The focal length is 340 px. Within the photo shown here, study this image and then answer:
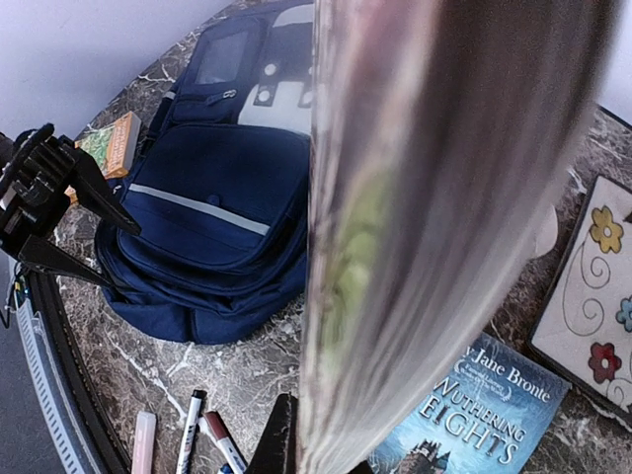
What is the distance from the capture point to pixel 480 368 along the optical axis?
8.99 inches

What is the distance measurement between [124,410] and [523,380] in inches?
15.93

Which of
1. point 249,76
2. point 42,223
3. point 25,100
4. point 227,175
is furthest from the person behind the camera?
point 25,100

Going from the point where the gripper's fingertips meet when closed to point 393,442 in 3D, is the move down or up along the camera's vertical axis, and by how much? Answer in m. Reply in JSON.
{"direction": "down", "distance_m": 0.107}

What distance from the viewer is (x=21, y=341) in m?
0.414

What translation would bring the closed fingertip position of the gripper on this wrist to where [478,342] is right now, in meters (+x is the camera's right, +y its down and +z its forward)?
(0.137, 0.031, 0.145)

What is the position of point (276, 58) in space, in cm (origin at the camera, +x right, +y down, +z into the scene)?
(-3.5, -21.1, 36.1)

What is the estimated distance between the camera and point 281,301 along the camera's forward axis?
11.88 inches

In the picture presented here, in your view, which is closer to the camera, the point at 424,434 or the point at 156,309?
the point at 424,434

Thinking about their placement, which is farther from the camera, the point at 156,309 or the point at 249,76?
the point at 249,76

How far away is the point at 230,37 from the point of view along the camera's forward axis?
411 millimetres

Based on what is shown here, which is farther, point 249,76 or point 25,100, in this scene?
point 25,100

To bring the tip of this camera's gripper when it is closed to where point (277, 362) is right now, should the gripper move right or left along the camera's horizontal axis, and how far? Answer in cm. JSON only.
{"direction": "left", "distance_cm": 2.7}

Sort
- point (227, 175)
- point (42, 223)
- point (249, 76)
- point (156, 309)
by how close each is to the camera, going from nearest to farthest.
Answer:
point (42, 223) < point (156, 309) < point (227, 175) < point (249, 76)

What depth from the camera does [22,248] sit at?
187 millimetres

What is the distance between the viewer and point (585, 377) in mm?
197

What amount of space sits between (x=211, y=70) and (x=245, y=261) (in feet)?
0.957

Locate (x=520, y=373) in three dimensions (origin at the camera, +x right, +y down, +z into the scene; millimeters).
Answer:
(169, 108, 216)

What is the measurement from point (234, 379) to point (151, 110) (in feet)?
1.655

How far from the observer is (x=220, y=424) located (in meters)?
0.282

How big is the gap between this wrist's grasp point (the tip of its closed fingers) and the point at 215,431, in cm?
23.8

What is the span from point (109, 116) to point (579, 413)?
0.884 m

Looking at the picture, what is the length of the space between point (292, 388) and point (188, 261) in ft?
0.491

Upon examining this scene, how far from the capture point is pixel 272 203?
0.985 feet

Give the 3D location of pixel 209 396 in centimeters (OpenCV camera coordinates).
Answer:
(-9.6, 15.7, 30.1)

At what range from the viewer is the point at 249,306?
0.942 feet

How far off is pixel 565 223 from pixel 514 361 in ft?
0.506
